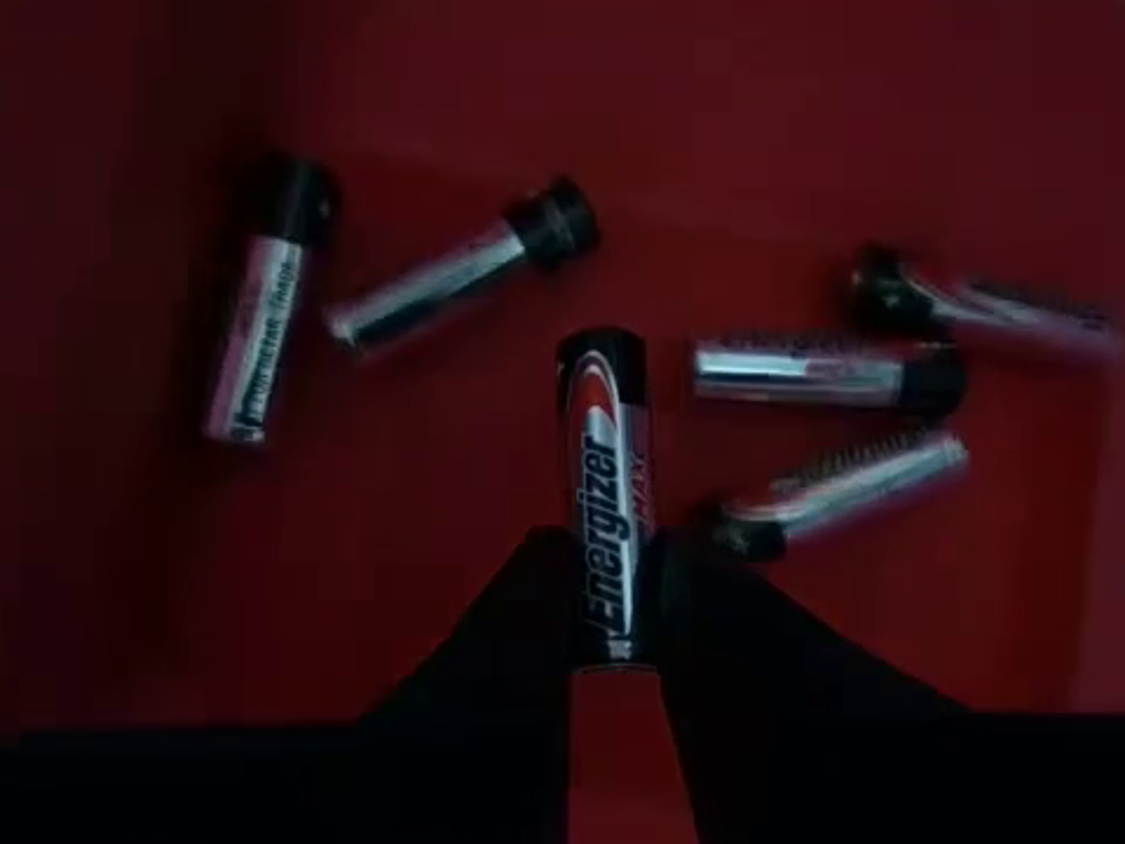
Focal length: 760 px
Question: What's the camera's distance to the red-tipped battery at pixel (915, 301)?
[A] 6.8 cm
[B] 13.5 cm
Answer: [B]

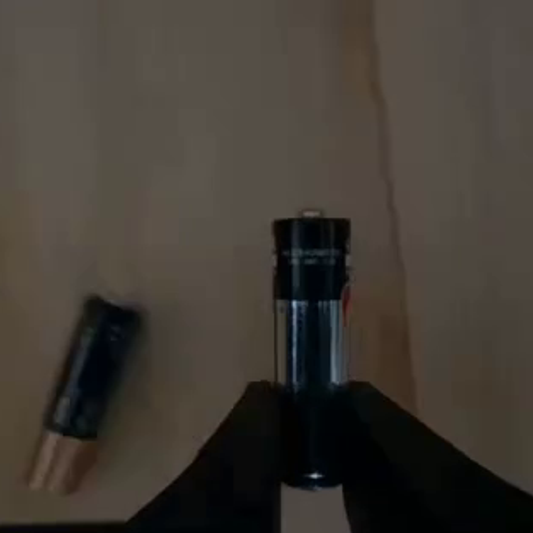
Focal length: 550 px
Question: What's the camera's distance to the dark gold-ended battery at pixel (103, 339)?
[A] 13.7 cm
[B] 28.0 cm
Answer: [A]

